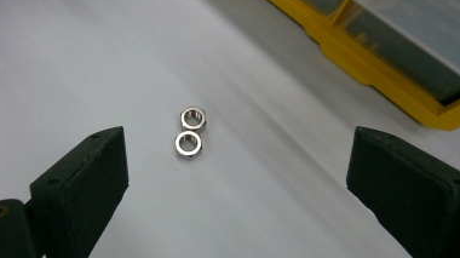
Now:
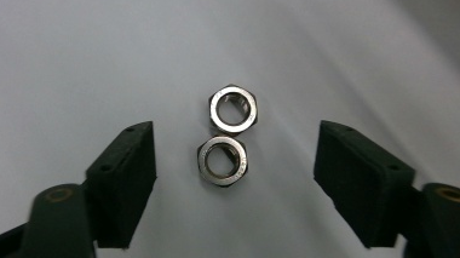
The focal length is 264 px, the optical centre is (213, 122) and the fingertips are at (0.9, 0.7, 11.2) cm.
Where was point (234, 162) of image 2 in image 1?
[195, 144]
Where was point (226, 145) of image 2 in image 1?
[190, 136]
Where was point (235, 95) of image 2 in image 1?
[194, 111]
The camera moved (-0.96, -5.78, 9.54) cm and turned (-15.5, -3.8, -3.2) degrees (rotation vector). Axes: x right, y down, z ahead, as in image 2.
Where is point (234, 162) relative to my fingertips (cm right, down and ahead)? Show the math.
Same point in image 1: (195, 144)
Lens distortion: small
Corrected for the turn = (195, 144) rotated by (15.5, 3.8, 3.2) degrees = (213, 71)
Disparity in y = 71 − 162 = -91 px
Pixels from centre = 71 − 122 = -51 px
Depth = (focal length × move down − pixels from centre × move ahead) / disparity = (264 × (-5.78) − (-51) × 9.54) / (-91) = (-1525.92 − (-486.54)) / (-91) = -1039.38 / (-91) = 11.4 cm
Right of the camera = (x − centre x) × depth / focal length = (234 − 213) × 11.4 / 264 = 0.9 cm
Down from the camera = (y − centre y) × depth / focal length = (162 − 122) × 11.4 / 264 = 1.7 cm
From the fingertips = (right, down, depth) − fingertips = (0.9, 1.7, 11.4) − (0.9, 0.7, 11.2) = (0.0, 1.0, 0.2) cm
If I closed now, would that point be between the fingertips? maybe
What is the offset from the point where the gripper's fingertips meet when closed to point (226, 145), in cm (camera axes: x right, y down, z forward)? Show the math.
Same point in image 1: (190, 136)
Lens distortion: small
Corrected for the turn = (190, 136) rotated by (15.5, 3.8, 3.2) degrees = (209, 63)
Disparity in y = 63 − 145 = -82 px
Pixels from centre = 63 − 122 = -59 px
Depth = (focal length × move down − pixels from centre × move ahead) / disparity = (264 × (-5.78) − (-59) × 9.54) / (-82) = (-1525.92 − (-562.86)) / (-82) = -963.06 / (-82) = 11.7 cm
Right of the camera = (x − centre x) × depth / focal length = (226 − 213) × 11.7 / 264 = 0.6 cm
Down from the camera = (y − centre y) × depth / focal length = (145 − 122) × 11.7 / 264 = 1.0 cm
From the fingertips = (right, down, depth) − fingertips = (0.6, 1.0, 11.7) − (0.9, 0.7, 11.2) = (-0.3, 0.3, 0.5) cm
If I closed now, would that point be between the fingertips? yes
